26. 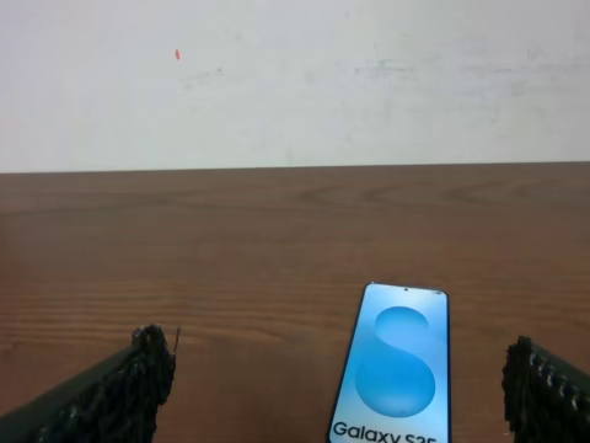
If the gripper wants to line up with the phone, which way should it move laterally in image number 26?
right
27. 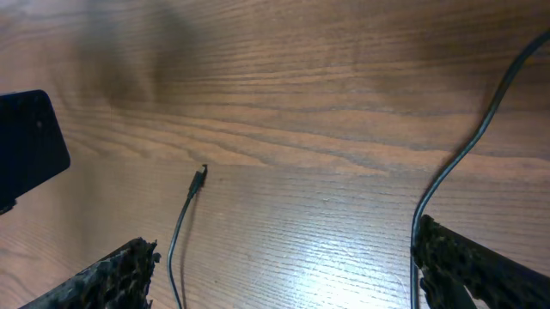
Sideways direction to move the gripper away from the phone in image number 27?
right
